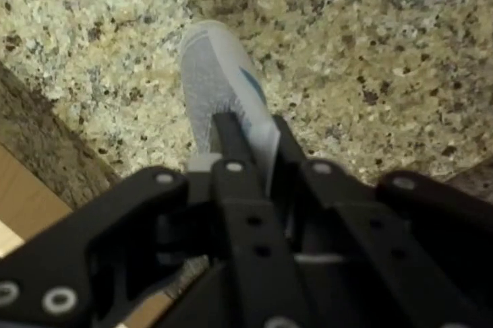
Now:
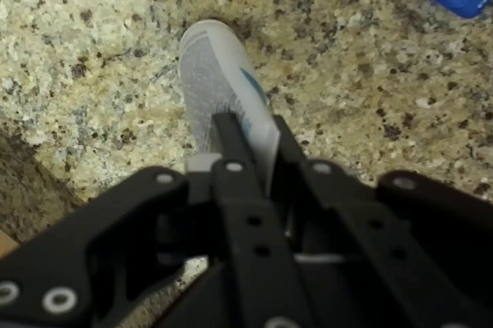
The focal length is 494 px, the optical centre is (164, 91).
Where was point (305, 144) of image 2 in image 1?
[293, 107]
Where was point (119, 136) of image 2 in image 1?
[127, 94]
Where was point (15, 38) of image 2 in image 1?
[39, 3]
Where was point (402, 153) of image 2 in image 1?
[379, 116]
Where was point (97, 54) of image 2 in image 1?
[111, 19]
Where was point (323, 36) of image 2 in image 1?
[312, 9]
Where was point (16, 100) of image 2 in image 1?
[38, 59]
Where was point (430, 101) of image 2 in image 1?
[405, 70]
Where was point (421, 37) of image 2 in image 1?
[398, 13]
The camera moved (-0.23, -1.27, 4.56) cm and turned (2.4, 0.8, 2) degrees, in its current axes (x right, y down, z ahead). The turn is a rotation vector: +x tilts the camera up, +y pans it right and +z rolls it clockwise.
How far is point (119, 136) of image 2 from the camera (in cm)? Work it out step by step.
Match in image 1: (127, 94)
Lens distortion: small
With the camera's turn undone = (127, 94) rotated by (-2.4, -0.8, -2) degrees = (120, 116)
Parallax in y = 116 - 136 = -20 px
Pixels from centre = 116 - 91 = 25 px
Depth = (focal length * move down - pixels from centre * move ahead) / parallax = (494 * (-1.27) - 25 * 4.56) / (-20) = (-627.38 - 114) / (-20) = -741.38 / (-20) = 37.1 cm
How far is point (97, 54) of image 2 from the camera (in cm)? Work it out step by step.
Match in image 1: (111, 19)
Lens distortion: small
With the camera's turn undone = (111, 19) rotated by (-2.4, -0.8, -2) degrees = (102, 42)
Parallax in y = 42 - 54 = -12 px
Pixels from centre = 42 - 91 = -49 px
Depth = (focal length * move down - pixels from centre * move ahead) / parallax = (494 * (-1.27) - (-49) * 4.56) / (-12) = (-627.38 - (-223.44)) / (-12) = -403.94 / (-12) = 33.7 cm
